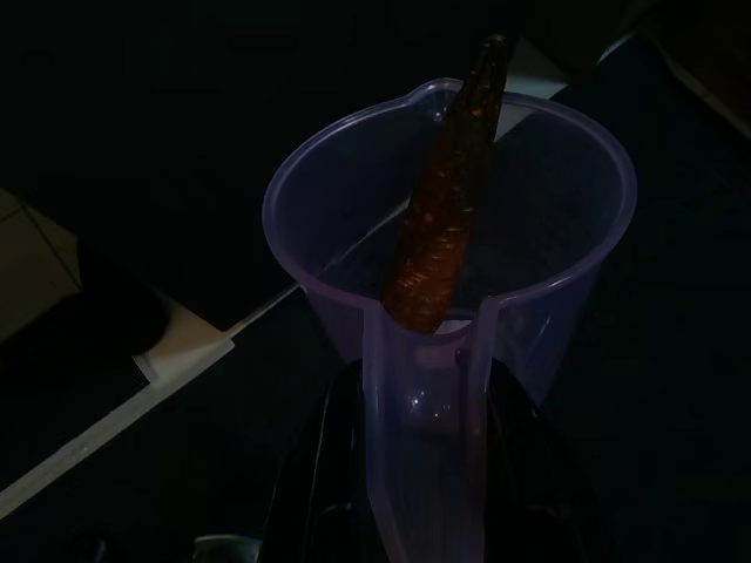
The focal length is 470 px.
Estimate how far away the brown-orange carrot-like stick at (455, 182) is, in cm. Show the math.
True size: about 1.6 cm
Edge pixels: (425, 173), (481, 190)
Apparent size = sqrt((481 - 425)^2 + (190 - 173)^2) = 59 px
Distance from the camera = focal length * true size / apparent size = 470 * 1.6 / 59 = 12.7 cm
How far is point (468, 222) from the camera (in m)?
0.125
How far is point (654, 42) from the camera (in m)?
0.798
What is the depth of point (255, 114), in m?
0.320
